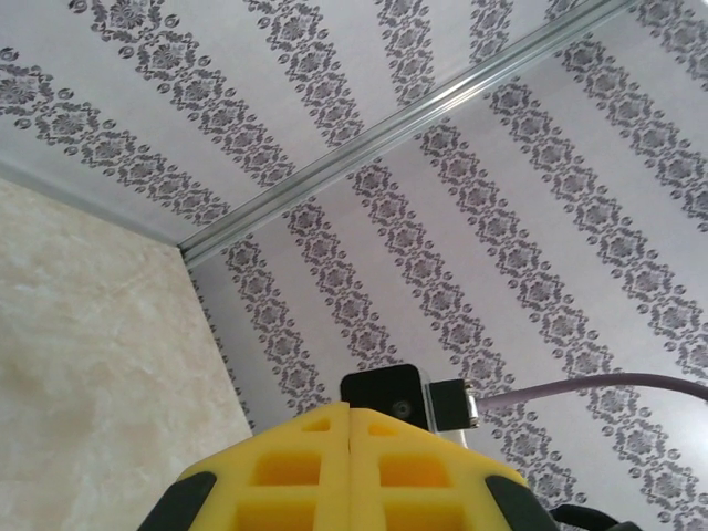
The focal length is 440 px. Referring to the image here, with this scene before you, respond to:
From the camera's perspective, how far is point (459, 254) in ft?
2.284

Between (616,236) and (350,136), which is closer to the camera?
(616,236)

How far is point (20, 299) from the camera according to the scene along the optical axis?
38.2 centimetres

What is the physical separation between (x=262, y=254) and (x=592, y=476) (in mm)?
608

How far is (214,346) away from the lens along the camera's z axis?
667 mm

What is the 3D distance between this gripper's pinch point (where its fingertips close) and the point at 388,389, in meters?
0.112

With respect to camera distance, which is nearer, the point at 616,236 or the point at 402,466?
the point at 402,466

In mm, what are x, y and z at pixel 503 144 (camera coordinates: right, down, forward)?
(259, -206, 714)

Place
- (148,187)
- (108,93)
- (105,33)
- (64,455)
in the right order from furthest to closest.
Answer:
(148,187) → (108,93) → (105,33) → (64,455)

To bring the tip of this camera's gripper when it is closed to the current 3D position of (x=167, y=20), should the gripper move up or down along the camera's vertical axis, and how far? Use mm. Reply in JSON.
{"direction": "up", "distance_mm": 280}

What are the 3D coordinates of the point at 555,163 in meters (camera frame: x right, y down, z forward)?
(0.332, -0.168, 0.686)

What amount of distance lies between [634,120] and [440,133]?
0.296m

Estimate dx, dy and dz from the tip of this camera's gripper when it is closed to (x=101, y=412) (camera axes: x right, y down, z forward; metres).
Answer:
(-0.228, 0.098, 0.305)

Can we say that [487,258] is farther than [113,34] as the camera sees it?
Yes

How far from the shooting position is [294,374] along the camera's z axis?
2.367 feet

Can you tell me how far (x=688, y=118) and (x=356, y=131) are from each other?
0.509 meters

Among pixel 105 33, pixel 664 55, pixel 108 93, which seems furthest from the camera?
pixel 664 55

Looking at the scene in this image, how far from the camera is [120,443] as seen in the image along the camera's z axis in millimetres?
401

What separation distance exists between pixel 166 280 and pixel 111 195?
0.140m

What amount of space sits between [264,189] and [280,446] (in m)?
0.731

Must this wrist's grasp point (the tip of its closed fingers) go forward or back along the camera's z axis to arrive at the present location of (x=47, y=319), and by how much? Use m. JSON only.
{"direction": "forward", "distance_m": 0.304}

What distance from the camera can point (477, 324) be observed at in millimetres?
668

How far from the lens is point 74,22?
0.386 m

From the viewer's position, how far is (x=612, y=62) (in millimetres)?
696

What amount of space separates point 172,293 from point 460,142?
0.522 m

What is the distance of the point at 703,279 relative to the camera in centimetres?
60.5

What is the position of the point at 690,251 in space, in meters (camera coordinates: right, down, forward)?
(0.492, -0.025, 0.615)
